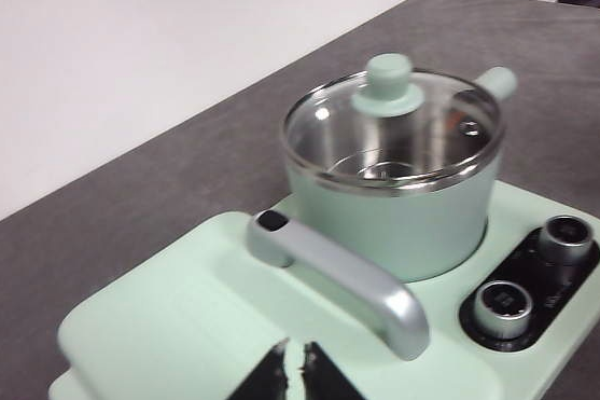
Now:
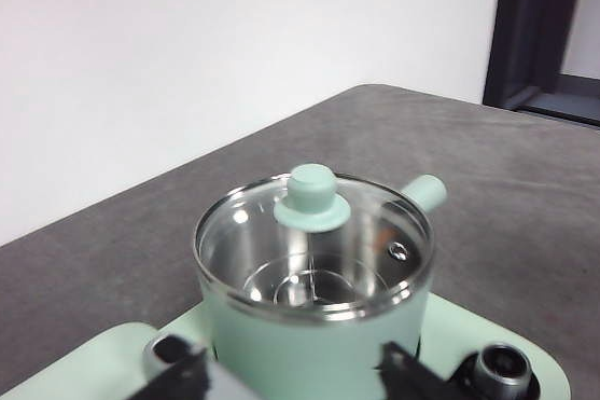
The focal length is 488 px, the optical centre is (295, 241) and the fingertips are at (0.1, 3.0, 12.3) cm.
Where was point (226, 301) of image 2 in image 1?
[315, 181]
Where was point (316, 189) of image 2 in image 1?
[394, 75]
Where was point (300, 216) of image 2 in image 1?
[377, 103]
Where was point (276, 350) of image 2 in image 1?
[362, 221]
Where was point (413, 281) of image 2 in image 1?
[482, 155]
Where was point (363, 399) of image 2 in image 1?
[438, 262]
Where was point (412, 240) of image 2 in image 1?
[481, 124]
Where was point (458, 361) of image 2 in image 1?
[523, 235]
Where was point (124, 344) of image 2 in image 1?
[227, 226]
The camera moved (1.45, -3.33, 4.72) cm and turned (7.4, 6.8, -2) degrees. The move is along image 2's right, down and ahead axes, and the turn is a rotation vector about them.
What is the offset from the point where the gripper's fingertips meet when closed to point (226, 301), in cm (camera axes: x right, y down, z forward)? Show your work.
Same point in image 1: (315, 181)
Lens distortion: small
Without the rotation = (315, 181) rotated by (-7.4, -6.8, 2) degrees = (258, 244)
Shift in y = 244 - 301 = -57 px
Pixels from centre = 244 - 241 = 3 px
Depth = (focal length * move down - pixels from centre * move ahead) / shift = (488 * (-3.33) - 3 * 4.72) / (-57) = (-1625.04 - 14.16) / (-57) = -1639.2 / (-57) = 28.8 cm
Right of the camera = (x - centre x) * depth / focal length = (226 - 295) * 28.8 / 488 = -4.1 cm
Down from the camera = (y - centre y) * depth / focal length = (301 - 241) * 28.8 / 488 = 3.5 cm
From the fingertips = (right, down, depth) - fingertips = (-4.1, 3.5, 28.8) - (0.1, 3.0, 12.3) = (-4.2, 0.5, 16.5) cm
Between the fingers? no
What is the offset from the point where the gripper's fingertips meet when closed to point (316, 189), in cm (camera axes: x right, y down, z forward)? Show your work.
Same point in image 1: (394, 75)
Lens distortion: small
Without the rotation = (394, 75) rotated by (-7.4, -6.8, 2) degrees = (337, 147)
Shift in y = 147 - 189 = -42 px
Pixels from centre = 147 - 241 = -94 px
Depth = (focal length * move down - pixels from centre * move ahead) / shift = (488 * (-3.33) - (-94) * 4.72) / (-42) = (-1625.04 - (-443.68)) / (-42) = -1181.36 / (-42) = 28.1 cm
Right of the camera = (x - centre x) * depth / focal length = (316 - 295) * 28.1 / 488 = 1.2 cm
Down from the camera = (y - centre y) * depth / focal length = (189 - 241) * 28.1 / 488 = -3.0 cm
From the fingertips = (right, down, depth) - fingertips = (1.2, -3.0, 28.1) - (0.1, 3.0, 12.3) = (1.1, -6.0, 15.8) cm
Between the fingers? no
